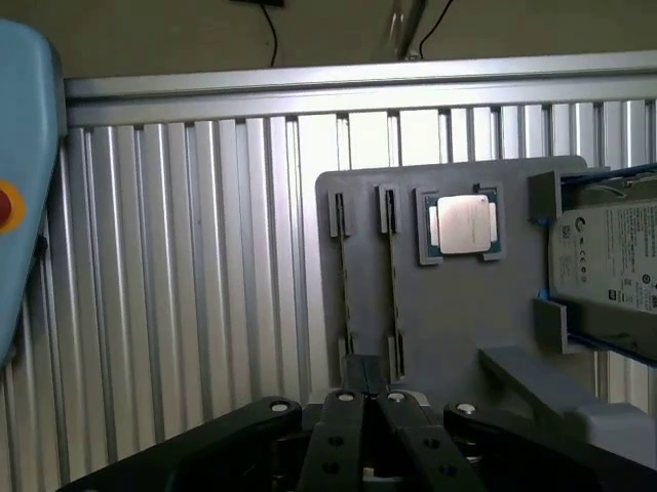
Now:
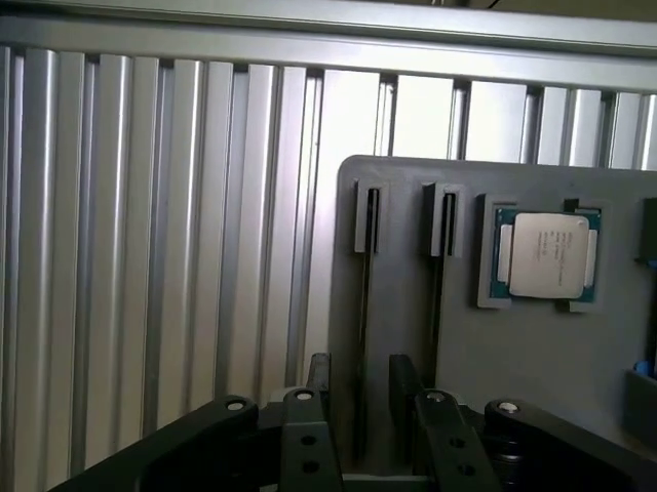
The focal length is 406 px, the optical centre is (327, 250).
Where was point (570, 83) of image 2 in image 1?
[467, 104]
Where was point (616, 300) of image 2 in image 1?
[518, 249]
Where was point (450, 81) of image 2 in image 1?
[384, 112]
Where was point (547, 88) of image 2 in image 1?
[452, 109]
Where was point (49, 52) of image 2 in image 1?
[109, 128]
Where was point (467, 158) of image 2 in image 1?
[402, 163]
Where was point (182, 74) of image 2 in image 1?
[200, 131]
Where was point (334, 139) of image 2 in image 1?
[310, 163]
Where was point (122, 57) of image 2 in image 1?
[159, 125]
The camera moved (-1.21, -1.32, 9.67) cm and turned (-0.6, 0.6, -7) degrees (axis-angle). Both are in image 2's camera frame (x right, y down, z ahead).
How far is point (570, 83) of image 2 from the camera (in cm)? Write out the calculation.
Match in image 1: (467, 104)
Lens distortion: small
Corrected for the turn = (467, 104) rotated by (0.6, -0.6, 7) degrees = (480, 118)
Parallax in x = 480 - 570 = -90 px
Pixels from centre = 480 - 327 = 153 px
Depth = (focal length * move right - pixels from centre * move ahead) / parallax = (406 * (-1.21) - 153 * 9.67) / (-90) = (-491.26 - 1479.51) / (-90) = -1970.77 / (-90) = 21.9 cm
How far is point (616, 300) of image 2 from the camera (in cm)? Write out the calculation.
Match in image 1: (518, 249)
Lens distortion: small
Corrected for the turn = (518, 249) rotated by (0.6, -0.6, 7) degrees = (512, 268)
Parallax in x = 512 - 616 = -104 px
Pixels from centre = 512 - 327 = 185 px
Depth = (focal length * move right - pixels from centre * move ahead) / parallax = (406 * (-1.21) - 185 * 9.67) / (-104) = (-491.26 - 1788.95) / (-104) = -2280.21 / (-104) = 21.9 cm
